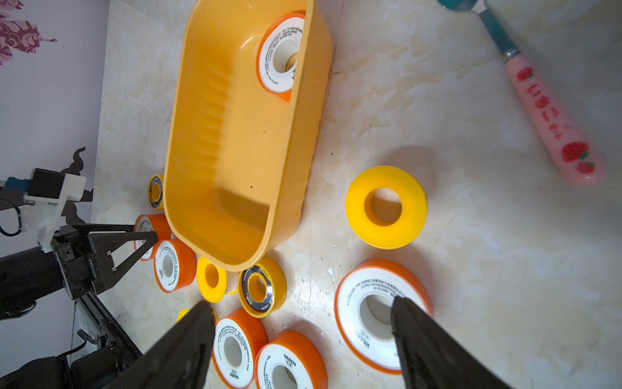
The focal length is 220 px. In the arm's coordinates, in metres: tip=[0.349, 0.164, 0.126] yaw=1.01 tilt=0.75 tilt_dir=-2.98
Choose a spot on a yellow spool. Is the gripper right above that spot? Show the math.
Yellow spool: pixel (381, 234)
Going straight down, the gripper lands at: (365, 266)
Gap right in the picture ≈ 0.013 m
Gap up in the picture ≈ 0.025 m
Picture right, in the arm's axes = (cos(yaw), sin(yaw)) = (cos(1.01), sin(1.01)) = (0.532, 0.847)
Picture up, in the arm's axes = (-sin(yaw), cos(yaw)) = (-0.847, 0.532)
Move = gap right * picture right + gap up * picture up = 0.013 * (0.532, 0.847) + 0.025 * (-0.847, 0.532) = (-0.014, 0.024) m
Goal = tip + move = (0.349, 0.164) + (-0.014, 0.024) = (0.335, 0.188) m
Distance to move = sqrt((-0.014)^2 + 0.024^2) = 0.028 m
Lined up (within 0.02 m)? 0.028 >= 0.02, so no
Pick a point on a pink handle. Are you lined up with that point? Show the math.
Pink handle: pixel (545, 111)
Going straight down, the gripper lands at: (365, 266)
Gap right in the picture ≈ 0.107 m
Gap up in the picture ≈ 0.098 m
Picture right, in the arm's axes = (cos(yaw), sin(yaw)) = (cos(1.01), sin(1.01)) = (0.532, 0.847)
Picture up, in the arm's axes = (-sin(yaw), cos(yaw)) = (-0.847, 0.532)
Move = gap right * picture right + gap up * picture up = 0.107 * (0.532, 0.847) + 0.098 * (-0.847, 0.532) = (-0.026, 0.143) m
Goal = tip + move = (0.349, 0.164) + (-0.026, 0.143) = (0.323, 0.307) m
Distance to move = sqrt((-0.026)^2 + 0.143^2) = 0.145 m
Lined up (within 0.02 m)? 0.145 >= 0.02, so no
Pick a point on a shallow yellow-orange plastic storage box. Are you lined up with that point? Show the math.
Shallow yellow-orange plastic storage box: pixel (243, 136)
Going straight down, the gripper lands at: (365, 266)
Gap right in the picture ≈ -0.163 m
Gap up in the picture ≈ 0.127 m
Picture right, in the arm's axes = (cos(yaw), sin(yaw)) = (cos(1.01), sin(1.01)) = (0.532, 0.847)
Picture up, in the arm's axes = (-sin(yaw), cos(yaw)) = (-0.847, 0.532)
Move = gap right * picture right + gap up * picture up = -0.163 * (0.532, 0.847) + 0.127 * (-0.847, 0.532) = (-0.194, -0.070) m
Goal = tip + move = (0.349, 0.164) + (-0.194, -0.070) = (0.155, 0.094) m
Distance to move = sqrt((-0.194)^2 + (-0.070)^2) = 0.206 m
Lined up (within 0.02 m)? 0.206 >= 0.02, so no
